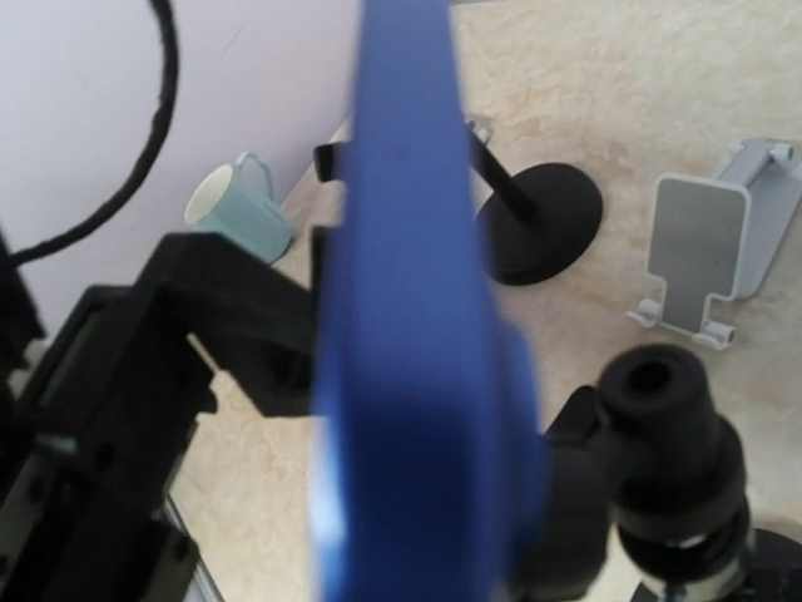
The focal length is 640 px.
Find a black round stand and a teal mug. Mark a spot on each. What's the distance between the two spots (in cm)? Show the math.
Black round stand: at (533, 247), depth ≈ 48.3 cm
Teal mug: at (227, 206), depth ≈ 67.5 cm
Difference in the image plane ≈ 29.3 cm
Depth difference = 67.5 - 48.3 = 19.2 cm
Total distance = √(difference in the image plane² + depth difference²) = √(29.3² + 19.2²) = 35.0 cm
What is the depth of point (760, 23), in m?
0.463
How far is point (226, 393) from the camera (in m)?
0.679
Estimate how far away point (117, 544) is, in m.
0.152
